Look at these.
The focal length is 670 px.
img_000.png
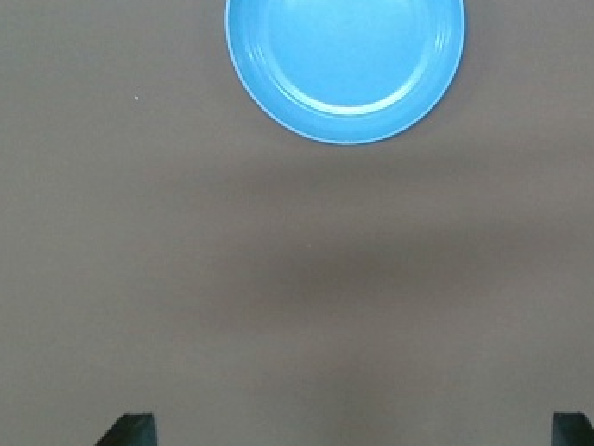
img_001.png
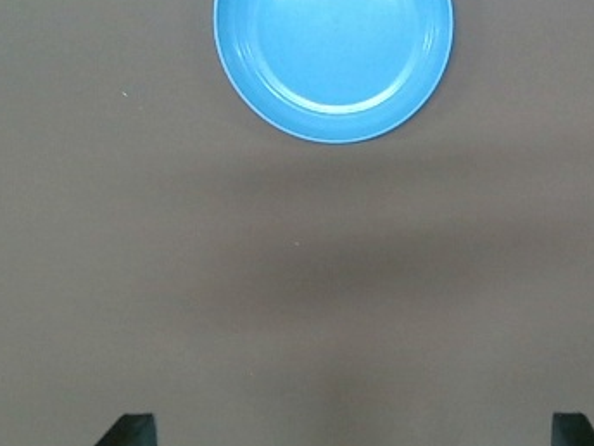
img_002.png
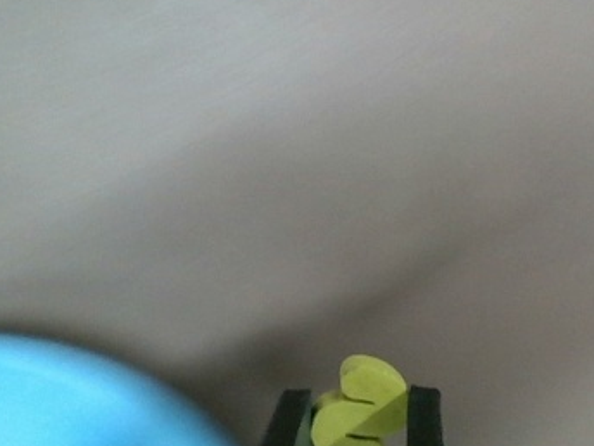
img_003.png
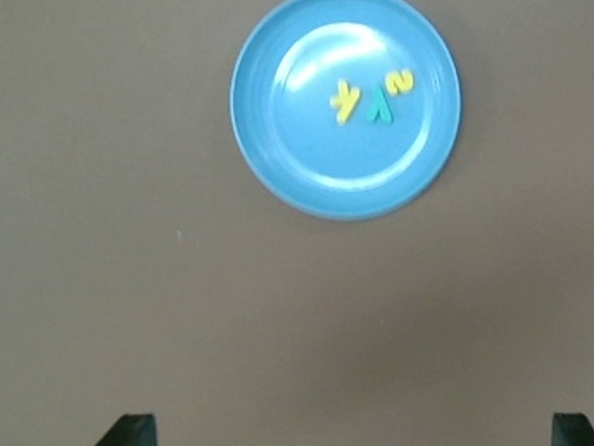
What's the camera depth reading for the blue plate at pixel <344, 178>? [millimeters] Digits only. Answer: 600
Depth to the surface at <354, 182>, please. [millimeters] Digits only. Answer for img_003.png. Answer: 599
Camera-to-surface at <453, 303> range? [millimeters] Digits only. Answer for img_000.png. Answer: 639
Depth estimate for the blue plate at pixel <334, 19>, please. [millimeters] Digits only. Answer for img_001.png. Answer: 560
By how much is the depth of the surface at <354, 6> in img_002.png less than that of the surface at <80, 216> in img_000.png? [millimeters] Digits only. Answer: 439
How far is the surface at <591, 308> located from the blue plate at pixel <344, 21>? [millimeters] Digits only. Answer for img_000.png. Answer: 360
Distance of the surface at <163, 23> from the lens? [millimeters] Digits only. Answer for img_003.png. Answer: 603
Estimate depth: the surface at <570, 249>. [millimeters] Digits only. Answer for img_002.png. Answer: 230
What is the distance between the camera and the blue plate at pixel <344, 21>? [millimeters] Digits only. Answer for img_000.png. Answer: 560
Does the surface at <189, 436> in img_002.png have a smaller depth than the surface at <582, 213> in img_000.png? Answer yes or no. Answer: Yes
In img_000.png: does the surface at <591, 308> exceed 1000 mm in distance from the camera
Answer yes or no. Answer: No
